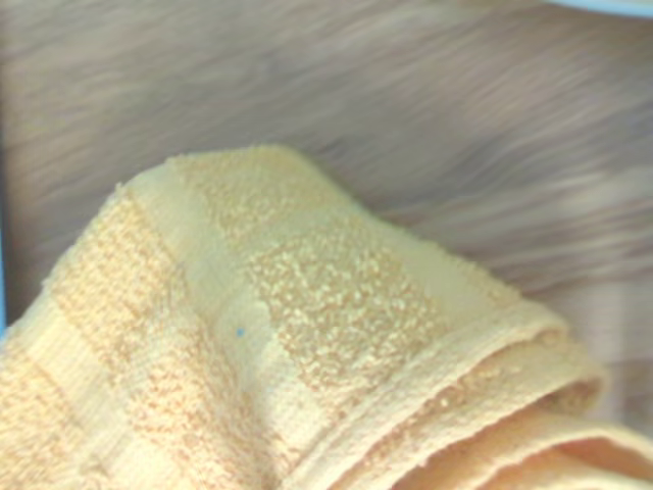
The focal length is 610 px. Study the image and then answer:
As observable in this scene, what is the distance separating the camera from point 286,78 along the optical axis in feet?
0.627

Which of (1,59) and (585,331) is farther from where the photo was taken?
(1,59)

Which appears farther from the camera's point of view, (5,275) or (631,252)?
(5,275)

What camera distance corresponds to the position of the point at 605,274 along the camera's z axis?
16.1 cm

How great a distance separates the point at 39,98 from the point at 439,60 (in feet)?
0.465

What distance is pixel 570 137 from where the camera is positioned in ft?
0.542

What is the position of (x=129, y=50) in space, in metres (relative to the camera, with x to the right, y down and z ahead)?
(-0.070, -0.067, 0.209)

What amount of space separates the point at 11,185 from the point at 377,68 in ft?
0.452

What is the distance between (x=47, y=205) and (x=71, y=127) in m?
0.029

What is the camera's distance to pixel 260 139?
0.633ft

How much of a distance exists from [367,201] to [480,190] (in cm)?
3.2

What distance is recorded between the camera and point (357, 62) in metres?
0.184

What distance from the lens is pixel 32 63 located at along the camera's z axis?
22.1 cm

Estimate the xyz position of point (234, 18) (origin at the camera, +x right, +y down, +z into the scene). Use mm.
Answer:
(-32, -74, 197)

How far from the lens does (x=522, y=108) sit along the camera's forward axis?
0.555ft

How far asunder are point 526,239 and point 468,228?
0.016 meters

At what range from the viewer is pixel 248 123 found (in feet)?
0.638

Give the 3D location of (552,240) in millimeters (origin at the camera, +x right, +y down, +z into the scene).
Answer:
(59, -2, 166)

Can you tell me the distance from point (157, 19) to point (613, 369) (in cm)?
17.6

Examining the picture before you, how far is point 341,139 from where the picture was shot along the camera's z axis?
18.5cm
